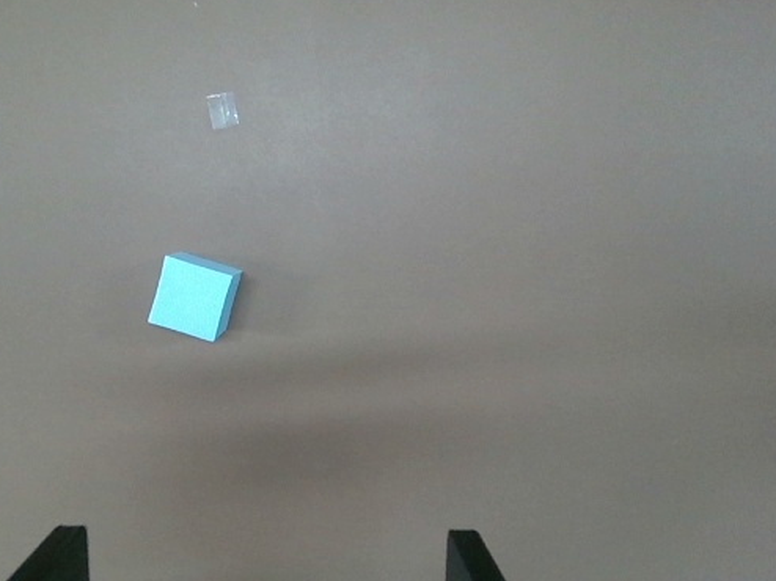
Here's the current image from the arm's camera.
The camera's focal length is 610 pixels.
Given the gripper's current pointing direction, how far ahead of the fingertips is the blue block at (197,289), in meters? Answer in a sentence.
Along the gripper's pointing direction, the blue block at (197,289) lies ahead of the fingertips by 0.356 meters.
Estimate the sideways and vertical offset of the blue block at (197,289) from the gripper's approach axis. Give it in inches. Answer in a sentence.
To line the gripper up with the blue block at (197,289) in its own frame, it should move 3.3 inches left and 2.0 inches up.
